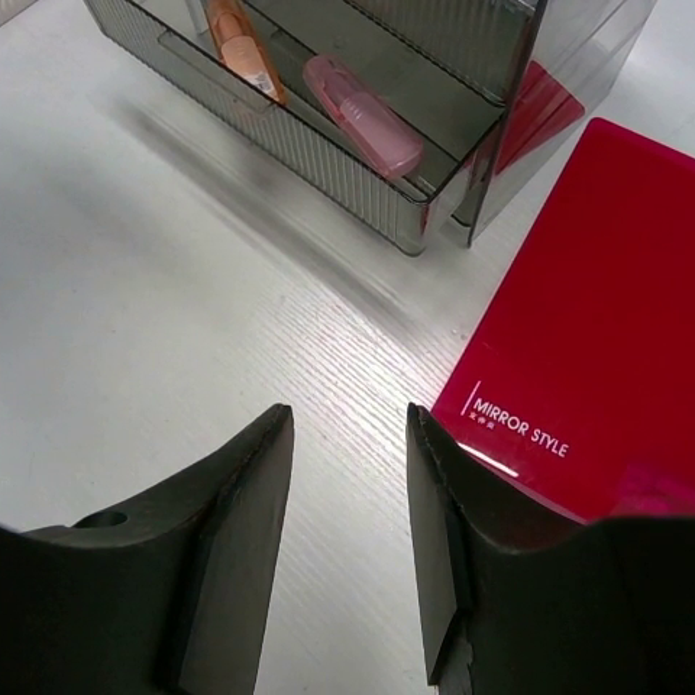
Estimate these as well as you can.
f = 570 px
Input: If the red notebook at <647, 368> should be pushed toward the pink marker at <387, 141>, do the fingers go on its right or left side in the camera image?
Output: right
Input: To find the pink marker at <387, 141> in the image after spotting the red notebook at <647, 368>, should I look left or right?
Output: left
